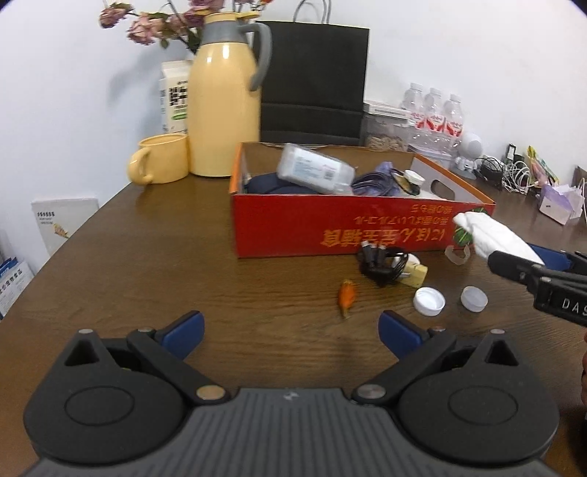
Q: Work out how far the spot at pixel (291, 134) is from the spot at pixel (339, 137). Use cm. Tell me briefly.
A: It comes to 11 centimetres.
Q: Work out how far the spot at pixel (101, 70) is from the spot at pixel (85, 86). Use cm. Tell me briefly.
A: It comes to 8 centimetres.
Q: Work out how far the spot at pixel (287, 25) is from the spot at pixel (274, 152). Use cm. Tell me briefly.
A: It comes to 32 centimetres.
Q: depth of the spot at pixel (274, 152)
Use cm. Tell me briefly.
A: Roughly 44 centimetres.
